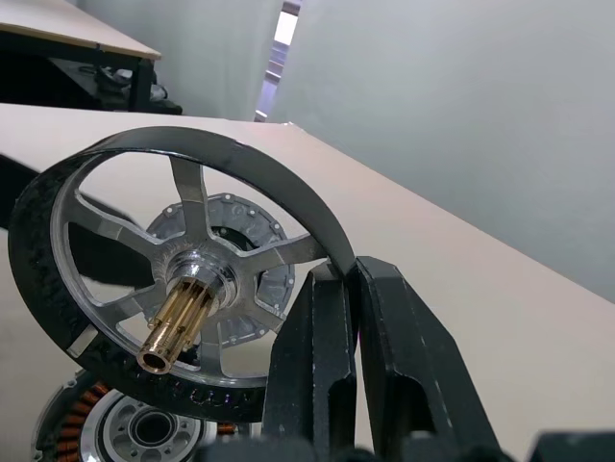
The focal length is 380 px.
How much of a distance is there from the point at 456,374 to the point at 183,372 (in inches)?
3.62

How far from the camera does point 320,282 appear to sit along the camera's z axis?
8.4 cm

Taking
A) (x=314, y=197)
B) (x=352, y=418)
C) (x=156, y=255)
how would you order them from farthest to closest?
(x=156, y=255) > (x=314, y=197) > (x=352, y=418)

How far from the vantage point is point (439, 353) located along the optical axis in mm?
64

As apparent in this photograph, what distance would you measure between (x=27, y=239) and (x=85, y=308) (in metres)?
0.027

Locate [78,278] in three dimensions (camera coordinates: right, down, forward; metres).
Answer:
(-0.071, 0.015, 0.117)

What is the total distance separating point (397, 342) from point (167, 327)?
0.053 metres

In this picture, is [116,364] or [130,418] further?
[130,418]

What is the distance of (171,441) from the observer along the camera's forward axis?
167 millimetres

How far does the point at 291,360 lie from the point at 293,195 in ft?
0.107

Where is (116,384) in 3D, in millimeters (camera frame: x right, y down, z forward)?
(-63, 51, 125)

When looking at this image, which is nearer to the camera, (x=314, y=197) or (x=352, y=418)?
(x=352, y=418)

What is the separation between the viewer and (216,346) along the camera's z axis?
12.5 cm

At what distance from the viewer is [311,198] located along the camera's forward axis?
8.2 centimetres

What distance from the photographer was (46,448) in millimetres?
151

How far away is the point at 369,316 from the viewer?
76 mm

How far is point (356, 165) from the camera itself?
0.698 meters

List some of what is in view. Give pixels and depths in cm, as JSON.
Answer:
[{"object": "spoked rotor", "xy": [163, 280], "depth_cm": 10.8}]
